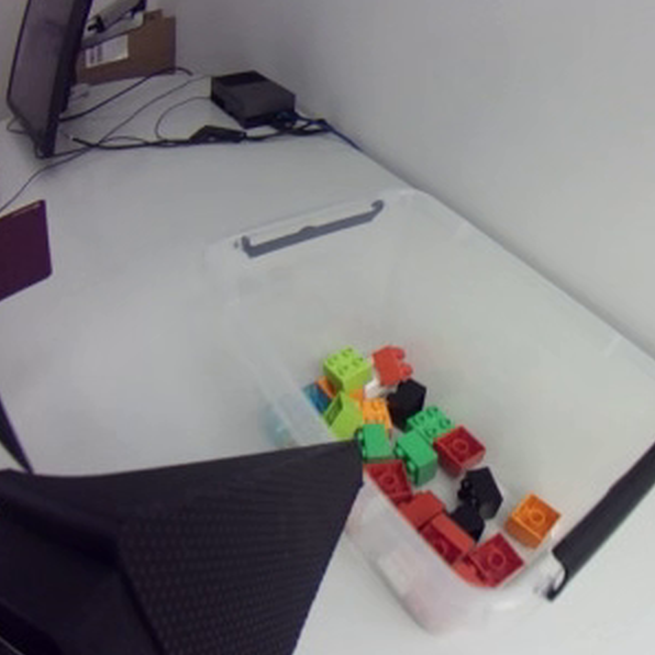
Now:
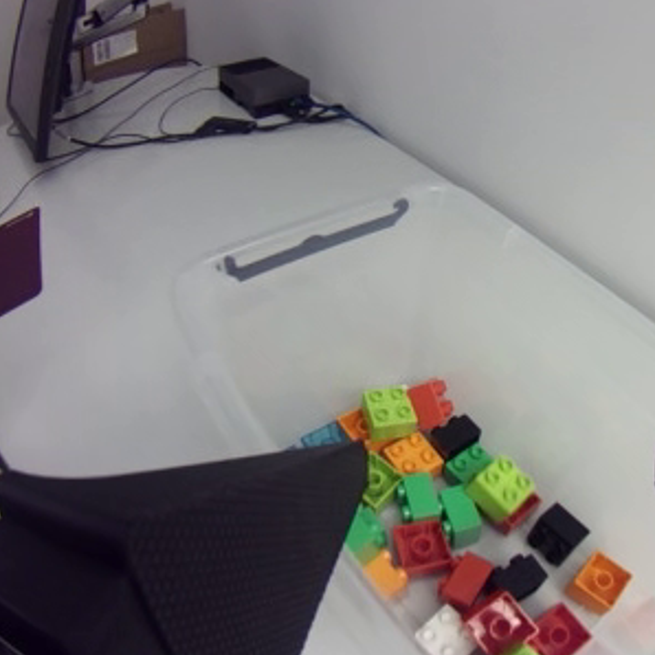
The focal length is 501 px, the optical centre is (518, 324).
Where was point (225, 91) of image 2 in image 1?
[216, 101]
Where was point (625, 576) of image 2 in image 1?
[555, 515]
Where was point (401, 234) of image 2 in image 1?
[377, 228]
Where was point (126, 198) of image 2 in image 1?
[128, 196]
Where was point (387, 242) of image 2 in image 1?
[366, 234]
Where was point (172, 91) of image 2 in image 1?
[166, 98]
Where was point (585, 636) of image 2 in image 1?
[519, 562]
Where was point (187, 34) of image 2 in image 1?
[177, 42]
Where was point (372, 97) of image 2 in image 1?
[353, 113]
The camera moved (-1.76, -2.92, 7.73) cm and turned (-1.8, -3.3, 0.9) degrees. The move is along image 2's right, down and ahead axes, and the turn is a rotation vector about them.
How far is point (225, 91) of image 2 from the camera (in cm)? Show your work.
Same point in image 1: (216, 101)
Lens distortion: too large to triangulate
Depth by eye ≈ 82.6 cm
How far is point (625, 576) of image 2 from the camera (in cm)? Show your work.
Same point in image 1: (555, 515)
Lens distortion: too large to triangulate
Depth by eye ≈ 29.5 cm
